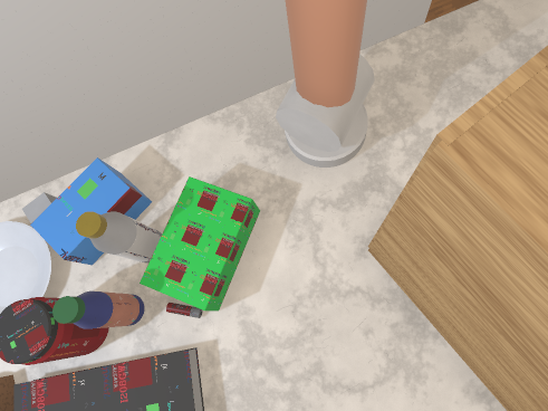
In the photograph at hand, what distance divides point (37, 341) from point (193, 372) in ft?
0.62

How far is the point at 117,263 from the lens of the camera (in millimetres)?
598

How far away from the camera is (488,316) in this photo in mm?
302

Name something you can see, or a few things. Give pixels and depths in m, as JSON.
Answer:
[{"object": "jar", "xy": [40, 334], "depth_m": 0.455}, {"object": "bottle", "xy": [118, 235], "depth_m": 0.480}]

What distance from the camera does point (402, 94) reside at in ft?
1.99

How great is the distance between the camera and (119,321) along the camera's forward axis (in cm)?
51.6

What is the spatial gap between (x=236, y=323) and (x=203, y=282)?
0.297ft

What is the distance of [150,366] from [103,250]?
0.552 ft

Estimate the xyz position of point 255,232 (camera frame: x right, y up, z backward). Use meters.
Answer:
(-0.028, -0.042, -0.580)

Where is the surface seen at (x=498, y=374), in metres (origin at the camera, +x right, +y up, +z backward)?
(0.241, -0.182, -0.392)

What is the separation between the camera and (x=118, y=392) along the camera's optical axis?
51.1 cm

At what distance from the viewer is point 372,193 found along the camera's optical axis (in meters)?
0.57

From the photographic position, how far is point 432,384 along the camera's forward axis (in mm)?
490

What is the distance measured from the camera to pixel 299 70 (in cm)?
41.9
